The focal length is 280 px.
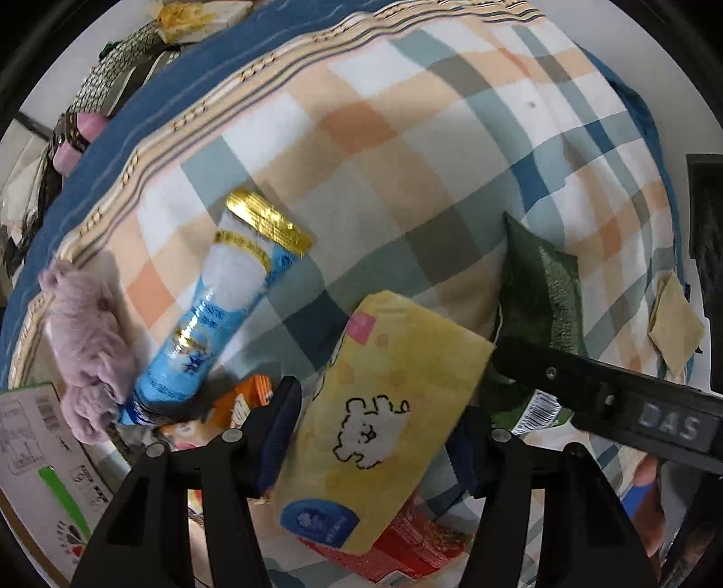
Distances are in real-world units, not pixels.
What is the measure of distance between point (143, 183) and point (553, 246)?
0.751ft

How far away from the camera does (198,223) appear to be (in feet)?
0.365

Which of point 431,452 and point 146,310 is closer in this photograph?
point 431,452

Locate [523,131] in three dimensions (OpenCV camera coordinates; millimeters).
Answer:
(83, -92, 106)

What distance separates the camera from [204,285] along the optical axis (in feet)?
0.343

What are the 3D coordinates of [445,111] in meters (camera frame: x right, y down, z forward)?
(0.039, -0.094, 0.104)

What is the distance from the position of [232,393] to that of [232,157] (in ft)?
0.373

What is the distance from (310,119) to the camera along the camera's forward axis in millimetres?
107

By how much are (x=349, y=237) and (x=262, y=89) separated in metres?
0.100

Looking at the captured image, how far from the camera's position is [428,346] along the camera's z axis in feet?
0.256

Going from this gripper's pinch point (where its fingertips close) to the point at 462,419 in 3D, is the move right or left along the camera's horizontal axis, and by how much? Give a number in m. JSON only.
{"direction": "right", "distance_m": 0.033}

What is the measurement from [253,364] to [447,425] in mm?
86

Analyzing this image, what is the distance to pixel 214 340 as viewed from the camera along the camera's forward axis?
0.106 meters

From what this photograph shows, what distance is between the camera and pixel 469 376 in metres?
0.078

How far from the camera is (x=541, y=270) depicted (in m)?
0.111

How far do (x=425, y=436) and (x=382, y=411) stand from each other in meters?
0.016

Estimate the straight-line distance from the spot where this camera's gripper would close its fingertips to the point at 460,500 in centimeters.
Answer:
10.2

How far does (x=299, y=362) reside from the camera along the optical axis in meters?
0.118

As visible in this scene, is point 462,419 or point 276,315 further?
point 276,315

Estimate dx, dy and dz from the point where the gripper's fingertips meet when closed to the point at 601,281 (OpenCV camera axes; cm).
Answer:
(16.1, -5.3, 0.6)

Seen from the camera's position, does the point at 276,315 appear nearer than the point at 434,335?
No

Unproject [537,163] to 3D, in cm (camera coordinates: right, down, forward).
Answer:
(9.1, -7.6, 11.1)

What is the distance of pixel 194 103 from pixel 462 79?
0.497ft

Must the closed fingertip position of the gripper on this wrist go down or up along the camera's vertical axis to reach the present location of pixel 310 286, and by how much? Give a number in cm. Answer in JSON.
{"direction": "up", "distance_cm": 4.4}

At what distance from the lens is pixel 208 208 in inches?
4.37
